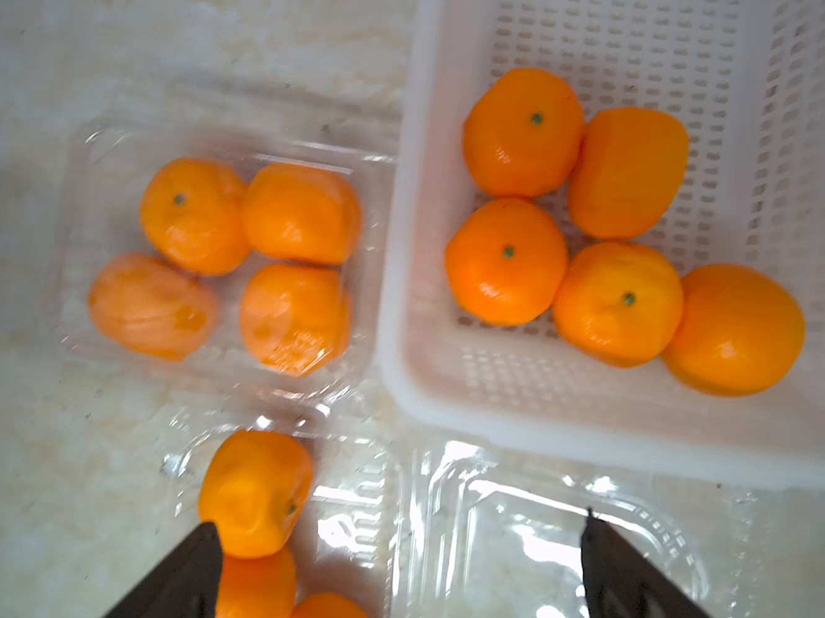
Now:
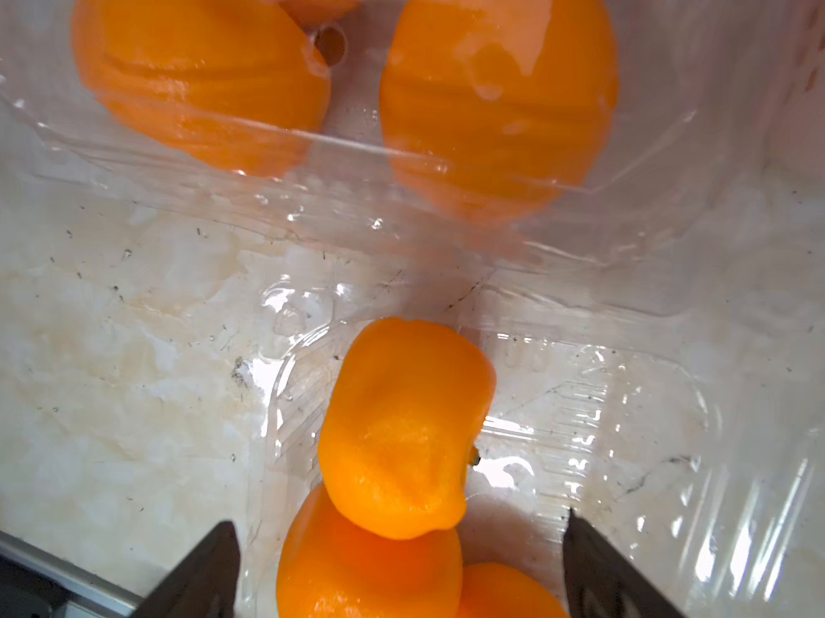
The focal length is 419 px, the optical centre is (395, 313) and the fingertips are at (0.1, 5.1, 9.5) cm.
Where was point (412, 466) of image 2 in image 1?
[242, 508]
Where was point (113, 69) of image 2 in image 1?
[109, 319]
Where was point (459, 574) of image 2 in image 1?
[291, 591]
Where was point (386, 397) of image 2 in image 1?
[233, 470]
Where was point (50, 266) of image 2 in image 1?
[45, 402]
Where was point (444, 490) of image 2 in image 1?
[259, 521]
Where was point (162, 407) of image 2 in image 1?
[109, 496]
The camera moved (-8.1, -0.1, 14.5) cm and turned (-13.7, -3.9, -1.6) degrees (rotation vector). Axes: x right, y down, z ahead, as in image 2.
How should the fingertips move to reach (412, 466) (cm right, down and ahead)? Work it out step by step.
Match in image 1: (242, 508)
Lens distortion: small
Without the rotation = (242, 508) rotated by (13.7, 3.9, 1.6) degrees = (280, 390)
Shift in x = 280 - 412 = -132 px
Pixels from centre = 280 - 395 = -115 px
Depth = (focal length · move right - pixels from centre · move ahead) / shift = (419 · (-8.1) - (-115) · 14.5) / (-132) = (-3393.9 - (-1667.5)) / (-132) = -1726.4 / (-132) = 13.1 cm
Right of the camera ≈ 0.5 cm
Down from the camera ≈ 4.5 cm
From the fingertips = (right, down, depth) - fingertips = (0.5, 4.5, 13.1) - (0.1, 5.1, 9.5) = (0.4, -0.6, 3.6) cm
Between the fingers? no
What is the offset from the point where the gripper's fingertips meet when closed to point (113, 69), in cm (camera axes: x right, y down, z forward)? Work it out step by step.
Match in image 1: (109, 319)
Lens distortion: small, but non-square pixels can throw off triangulation
Estimated depth ≈ 11.9 cm
Right of the camera ≈ -8.1 cm
Down from the camera ≈ -6.5 cm
From the fingertips = (right, down, depth) - fingertips = (-8.1, -6.5, 11.9) - (0.1, 5.1, 9.5) = (-8.2, -11.6, 2.4) cm
Between the fingers? no
